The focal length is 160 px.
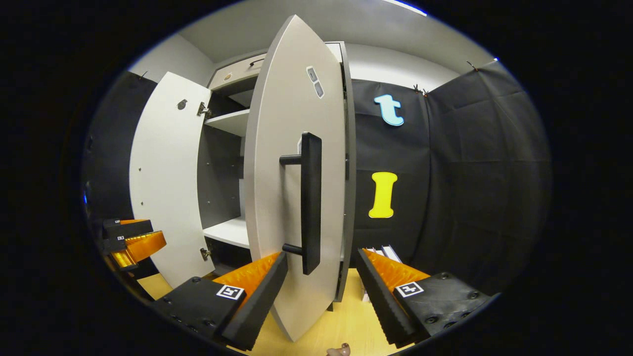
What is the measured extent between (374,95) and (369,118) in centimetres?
22.1

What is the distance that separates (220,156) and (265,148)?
54.5 cm

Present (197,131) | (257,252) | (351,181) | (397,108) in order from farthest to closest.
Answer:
(397,108) > (197,131) > (351,181) > (257,252)

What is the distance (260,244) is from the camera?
0.12 m

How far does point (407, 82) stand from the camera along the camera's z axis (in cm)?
83.0

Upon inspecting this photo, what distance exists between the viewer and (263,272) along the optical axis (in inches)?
3.97

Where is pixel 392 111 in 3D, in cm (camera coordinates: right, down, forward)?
(47.6, -51.4, 83.0)

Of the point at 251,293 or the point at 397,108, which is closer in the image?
the point at 251,293

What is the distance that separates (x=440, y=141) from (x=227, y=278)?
3.690 ft

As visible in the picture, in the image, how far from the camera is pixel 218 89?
40.5 centimetres

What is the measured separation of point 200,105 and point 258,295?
24.25 inches

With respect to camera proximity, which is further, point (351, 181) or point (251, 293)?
point (351, 181)

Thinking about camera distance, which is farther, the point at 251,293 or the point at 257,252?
the point at 257,252

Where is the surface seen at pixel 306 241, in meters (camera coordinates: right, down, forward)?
(-0.010, 0.064, 0.140)

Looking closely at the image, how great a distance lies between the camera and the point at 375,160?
87.5cm

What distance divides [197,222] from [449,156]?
126.6 cm

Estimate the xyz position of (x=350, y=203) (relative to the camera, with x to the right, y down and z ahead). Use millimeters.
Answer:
(69, 53, 328)

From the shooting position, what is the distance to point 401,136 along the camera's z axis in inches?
33.13

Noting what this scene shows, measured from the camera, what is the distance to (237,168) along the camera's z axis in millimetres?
659

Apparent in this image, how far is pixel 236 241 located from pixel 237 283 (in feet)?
1.31

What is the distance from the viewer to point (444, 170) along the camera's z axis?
72.3 cm

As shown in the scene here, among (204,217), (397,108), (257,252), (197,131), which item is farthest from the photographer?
(397,108)

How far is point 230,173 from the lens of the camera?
2.002ft
